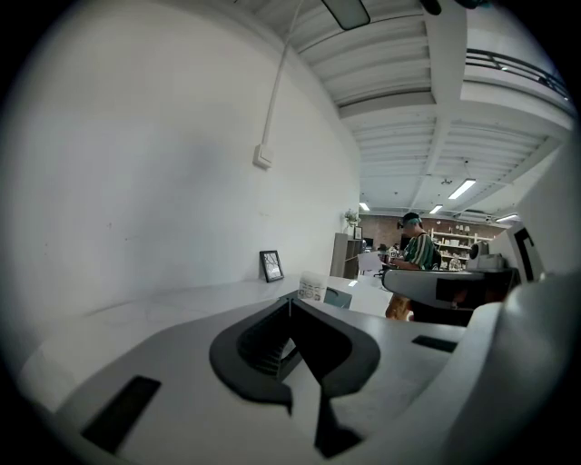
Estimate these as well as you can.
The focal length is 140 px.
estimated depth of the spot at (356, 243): 159.1cm
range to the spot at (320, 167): 100.5cm
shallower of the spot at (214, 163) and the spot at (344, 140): the spot at (214, 163)
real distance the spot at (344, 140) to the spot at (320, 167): 81.5cm
